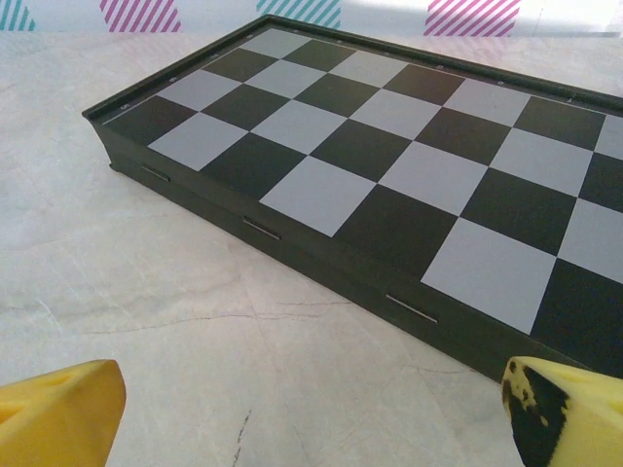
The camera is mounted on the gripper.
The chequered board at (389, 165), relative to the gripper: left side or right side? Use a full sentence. With respect to the fingers, the chequered board is located on the right.
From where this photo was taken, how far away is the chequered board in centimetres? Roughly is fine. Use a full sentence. In camera coordinates, the chequered board has a depth of 19 cm.
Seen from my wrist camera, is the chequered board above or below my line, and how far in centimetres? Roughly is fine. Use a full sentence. The gripper's vertical error to the chequered board, expressed in its own frame, is 2 cm up.
